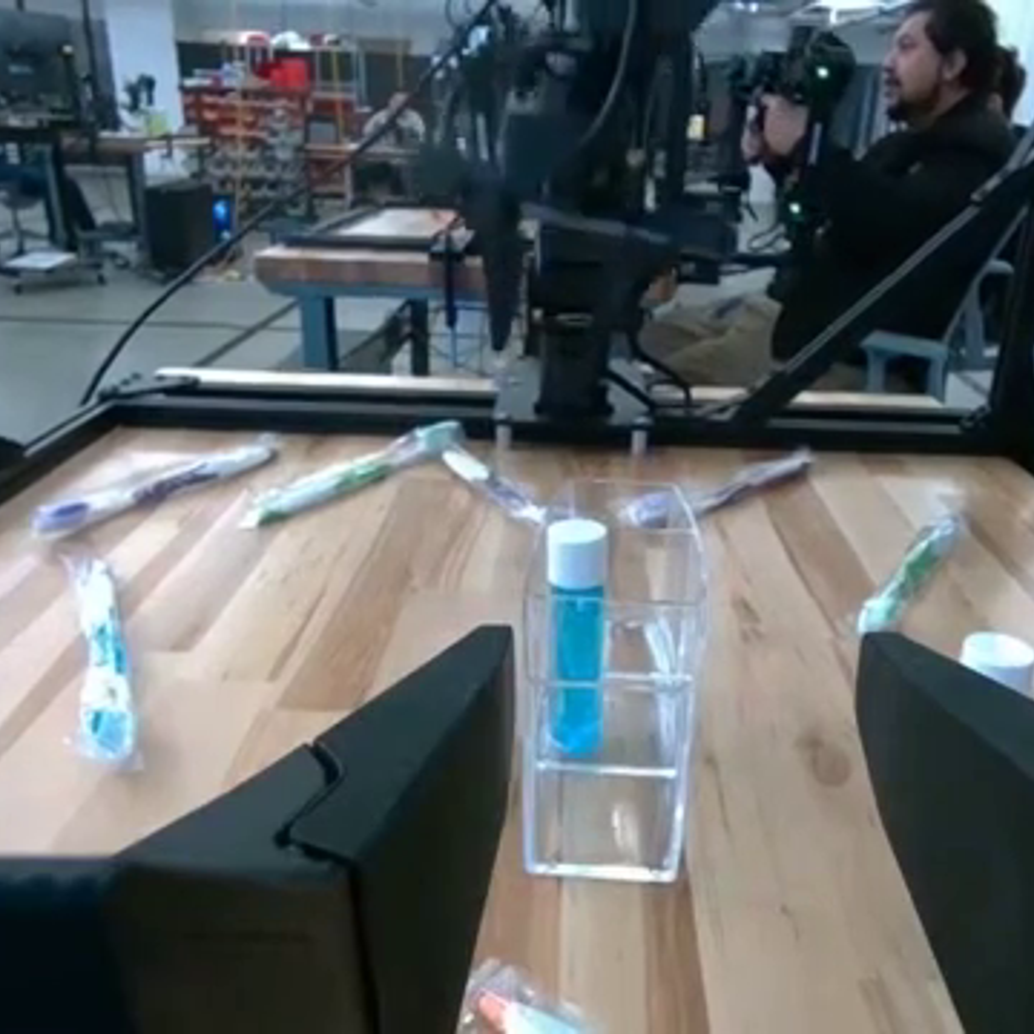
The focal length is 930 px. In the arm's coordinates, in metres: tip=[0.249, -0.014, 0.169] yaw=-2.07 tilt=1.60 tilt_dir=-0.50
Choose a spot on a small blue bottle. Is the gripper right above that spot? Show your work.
Small blue bottle: at (575, 535)
Where the gripper would land: below the image
Offset right in the image ≈ -0.020 m
Offset up in the image ≈ 0.240 m
Image right, in the arm's axes = (cos(yaw), sin(yaw)) = (cos(-2.07), sin(-2.07)) = (-0.479, -0.878)
Image up, in the arm's axes = (-sin(yaw), cos(yaw)) = (0.878, -0.479)
Move = offset right × image right + offset up × image up = -0.020 × (-0.479, -0.878) + 0.240 × (0.878, -0.479) = (0.220, -0.097) m
Goal = tip + move = (0.249, -0.014) + (0.220, -0.097) = (0.469, -0.111) m
Distance to move = √(0.220² + (-0.097)²) = 0.240 m
Lined up (within 0.02 m)? 0.240 ≥ 0.02, so no
